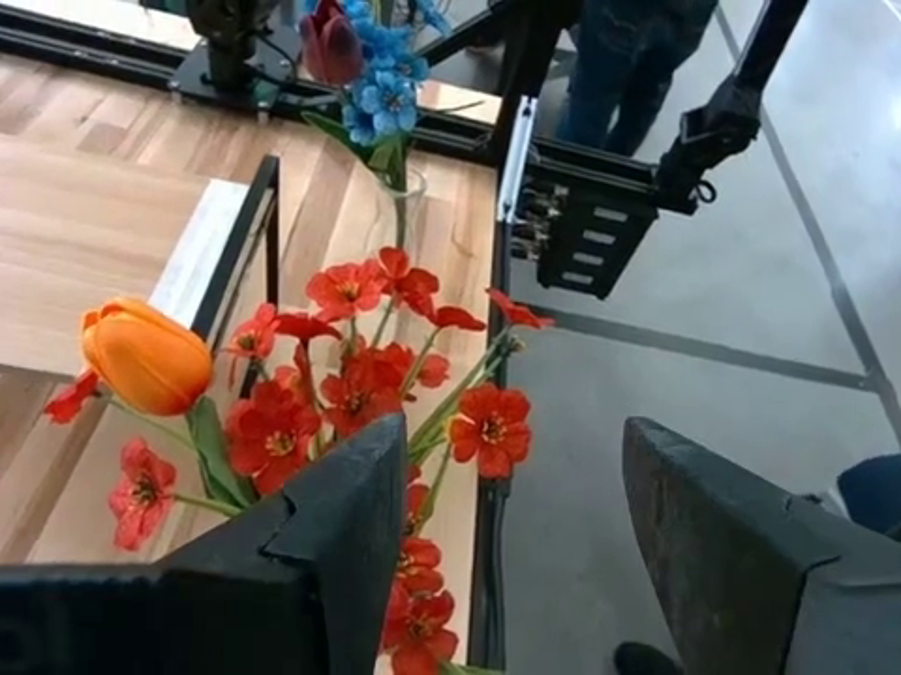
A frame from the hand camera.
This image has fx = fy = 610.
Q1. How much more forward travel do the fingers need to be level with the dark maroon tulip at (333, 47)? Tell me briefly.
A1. Roughly 31.5 centimetres.

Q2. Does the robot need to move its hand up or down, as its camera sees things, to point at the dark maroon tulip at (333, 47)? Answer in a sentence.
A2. Move the hand up.

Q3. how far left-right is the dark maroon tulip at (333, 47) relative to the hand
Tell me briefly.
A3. 9.4 centimetres to the left, roughly.

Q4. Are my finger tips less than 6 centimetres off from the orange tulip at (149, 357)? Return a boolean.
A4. False

